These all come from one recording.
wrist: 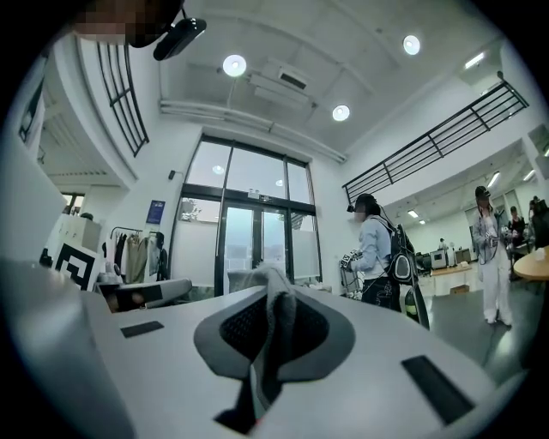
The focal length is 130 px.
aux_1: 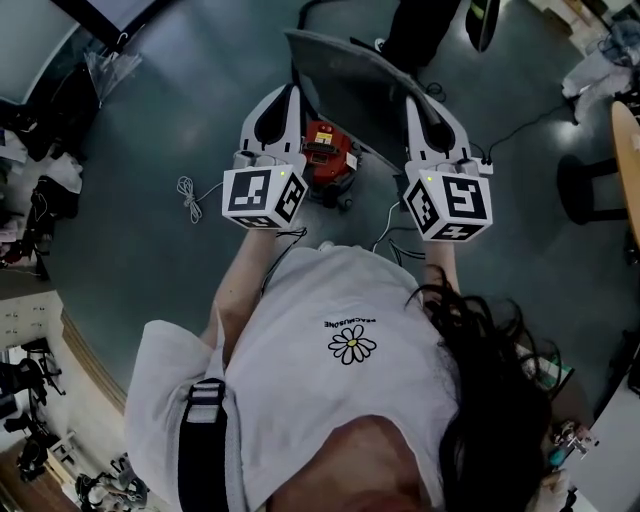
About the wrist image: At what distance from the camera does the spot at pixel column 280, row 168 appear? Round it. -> About 3.9 m.
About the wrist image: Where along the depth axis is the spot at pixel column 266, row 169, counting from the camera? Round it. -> About 3.7 m.
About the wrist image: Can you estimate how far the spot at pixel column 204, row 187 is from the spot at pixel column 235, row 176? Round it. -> About 0.9 m.
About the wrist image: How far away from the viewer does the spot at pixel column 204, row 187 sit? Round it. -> About 2.7 m.
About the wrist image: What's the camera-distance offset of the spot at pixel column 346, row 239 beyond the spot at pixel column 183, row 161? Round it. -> About 1.4 m.
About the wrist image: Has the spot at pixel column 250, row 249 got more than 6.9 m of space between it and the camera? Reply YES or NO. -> NO.
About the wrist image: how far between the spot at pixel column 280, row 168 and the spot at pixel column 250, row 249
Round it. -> About 2.6 m.
